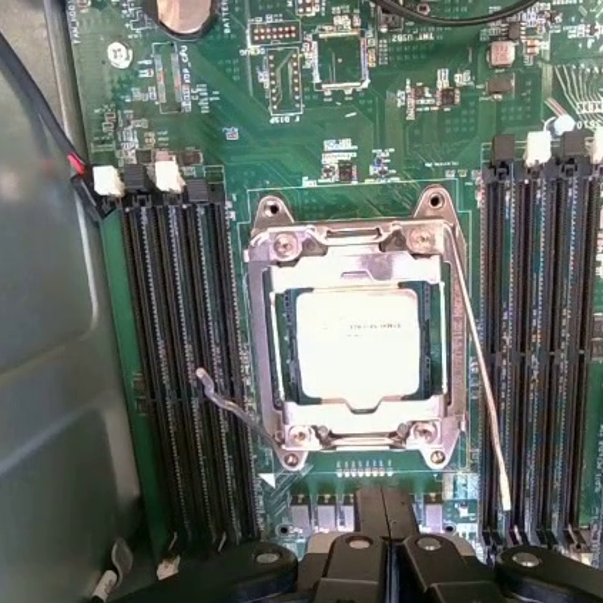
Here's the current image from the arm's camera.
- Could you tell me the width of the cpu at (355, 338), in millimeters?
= 44
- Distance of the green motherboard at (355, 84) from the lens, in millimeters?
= 181
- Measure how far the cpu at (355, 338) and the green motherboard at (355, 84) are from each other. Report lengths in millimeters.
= 84
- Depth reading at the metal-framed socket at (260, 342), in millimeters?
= 206
